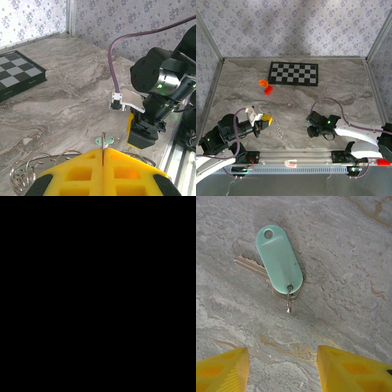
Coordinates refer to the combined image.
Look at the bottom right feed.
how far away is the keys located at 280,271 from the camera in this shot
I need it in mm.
108 mm from the camera.
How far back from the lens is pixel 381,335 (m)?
It's 0.116 m away.
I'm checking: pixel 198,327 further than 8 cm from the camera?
Yep
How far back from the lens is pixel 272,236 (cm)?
Looks like 10.7 cm.
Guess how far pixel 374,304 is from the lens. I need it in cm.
About 11.3 cm.
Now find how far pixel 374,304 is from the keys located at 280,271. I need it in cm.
Estimated: 6.8 cm.
